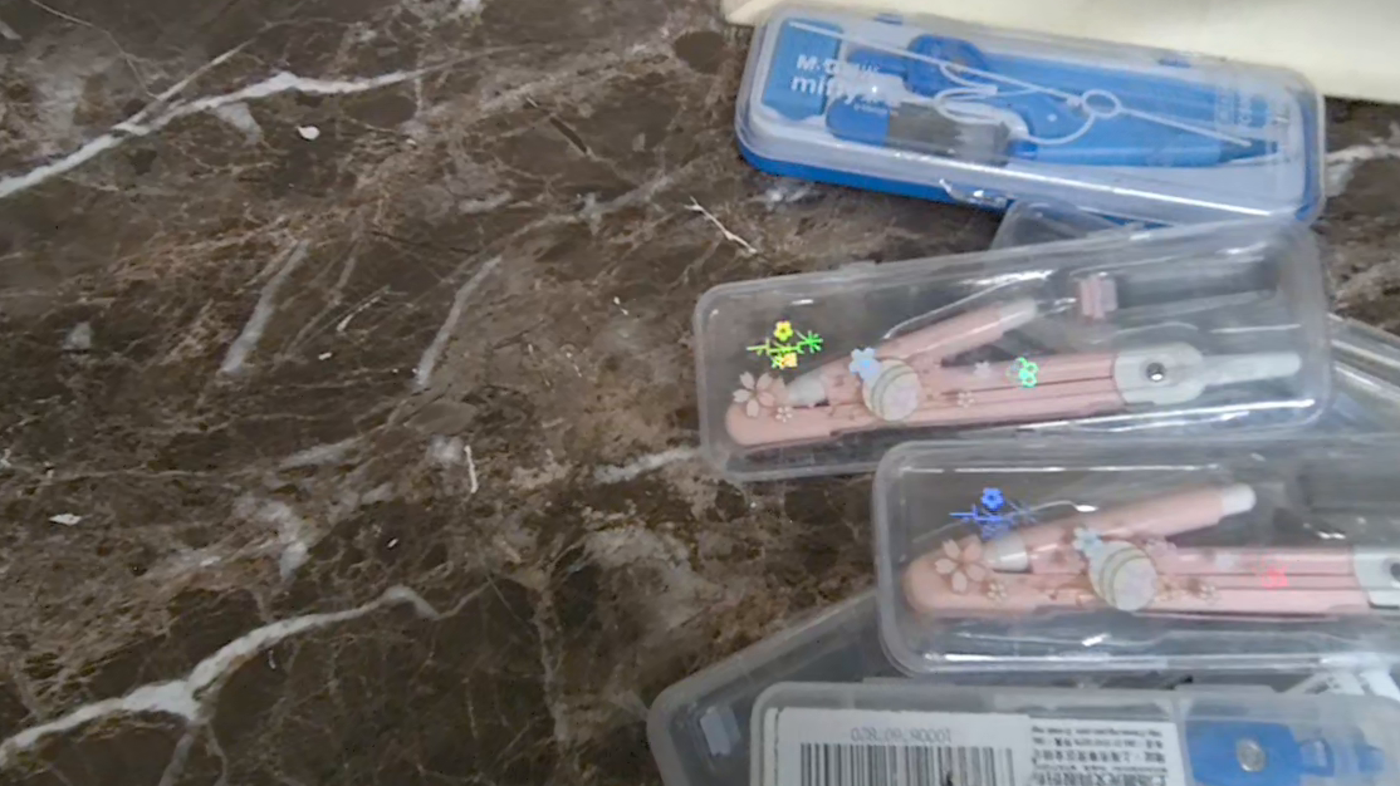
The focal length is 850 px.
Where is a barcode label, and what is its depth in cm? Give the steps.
Location: (938, 777)
Edge pixels: (799, 774), (1014, 779)
Apparent span = sqrt((1014 - 799)^2 + (779 - 774)^2) = 215 px
Actual span ≈ 3.9 cm
Depth = focal length * actual span / apparent span = 850 * 3.9 / 215 = 15.4 cm
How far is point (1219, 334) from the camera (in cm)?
18.6
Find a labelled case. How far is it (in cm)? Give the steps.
Location: (1156, 328)
Edge pixels: (697, 381), (1327, 320)
Apparent span = sqrt((1327 - 697)^2 + (381 - 320)^2) = 633 px
Actual span ≈ 13.9 cm
Depth = focal length * actual span / apparent span = 850 * 13.9 / 633 = 18.7 cm
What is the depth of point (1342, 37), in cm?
23.9
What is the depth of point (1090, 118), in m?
0.231
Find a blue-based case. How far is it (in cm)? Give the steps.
Location: (887, 103)
Edge pixels: (744, 83), (1320, 161)
Apparent span = sqrt((1320 - 744)^2 + (161 - 83)^2) = 581 px
Actual span ≈ 15.7 cm
Depth = focal length * actual span / apparent span = 850 * 15.7 / 581 = 23.0 cm
